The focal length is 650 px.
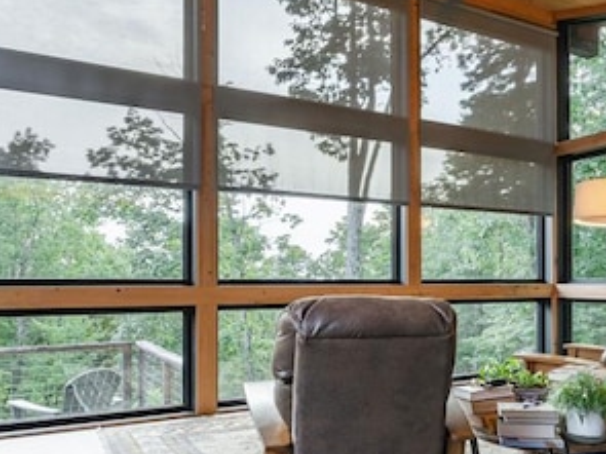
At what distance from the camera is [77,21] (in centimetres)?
478

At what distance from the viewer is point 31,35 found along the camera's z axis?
15.3 feet

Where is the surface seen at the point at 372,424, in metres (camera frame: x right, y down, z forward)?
(0.22, 0.62, 1.99)

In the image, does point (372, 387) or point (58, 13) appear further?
point (58, 13)

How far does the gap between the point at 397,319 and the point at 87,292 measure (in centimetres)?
320

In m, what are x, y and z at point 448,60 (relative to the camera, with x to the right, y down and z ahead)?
(1.40, -1.57, 6.13)

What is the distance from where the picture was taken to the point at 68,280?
471cm

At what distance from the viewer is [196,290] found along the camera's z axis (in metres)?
4.96

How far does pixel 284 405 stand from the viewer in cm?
231

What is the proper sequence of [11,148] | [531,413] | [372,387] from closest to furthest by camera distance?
[372,387] → [531,413] → [11,148]

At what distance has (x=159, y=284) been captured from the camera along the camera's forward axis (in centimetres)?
494

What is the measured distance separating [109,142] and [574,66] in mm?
4585

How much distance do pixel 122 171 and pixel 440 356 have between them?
11.0 feet

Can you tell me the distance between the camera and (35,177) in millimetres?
4594

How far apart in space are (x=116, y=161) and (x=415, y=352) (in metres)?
3.34

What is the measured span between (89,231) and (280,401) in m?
2.89

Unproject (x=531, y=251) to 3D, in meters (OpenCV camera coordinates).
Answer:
(2.40, 0.26, 6.52)

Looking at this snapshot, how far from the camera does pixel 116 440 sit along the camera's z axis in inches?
166

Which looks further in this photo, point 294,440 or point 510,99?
point 510,99

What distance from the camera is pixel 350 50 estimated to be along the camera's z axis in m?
5.65

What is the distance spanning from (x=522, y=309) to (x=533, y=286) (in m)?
0.27

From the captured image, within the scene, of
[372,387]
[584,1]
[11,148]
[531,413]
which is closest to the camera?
[372,387]
